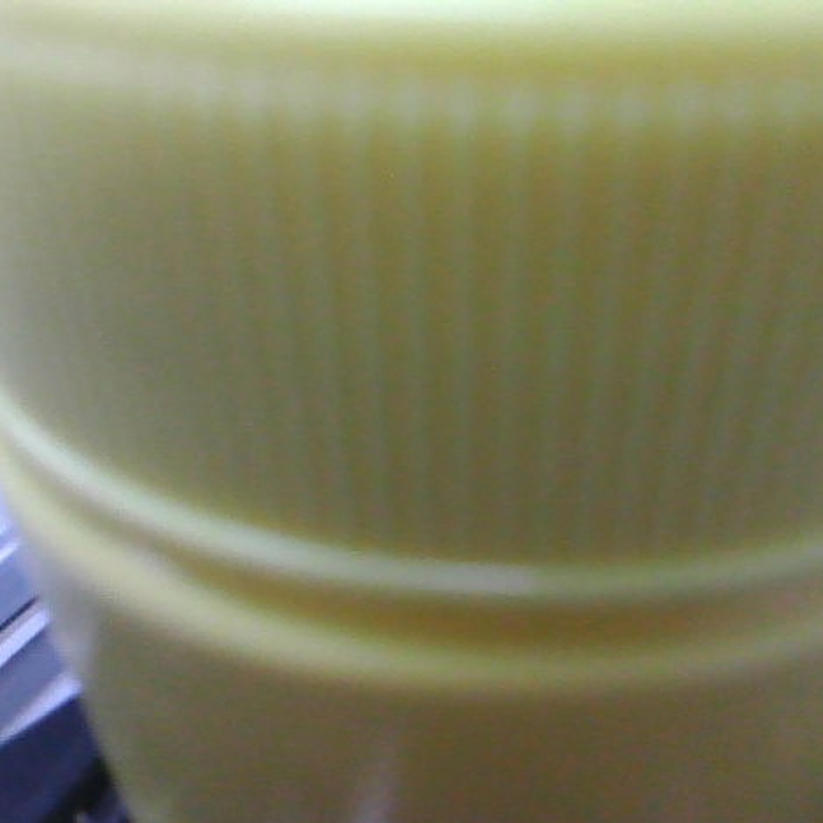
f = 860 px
what in-plane offset gets the end effector aligned with the cup at 500,395 in the wrist cam view
I'd say 0.4 centimetres to the right and 2.4 centimetres up.
Along the approach axis only, how far from the fingertips to the cup at 500,395?
Roughly 3.1 centimetres.
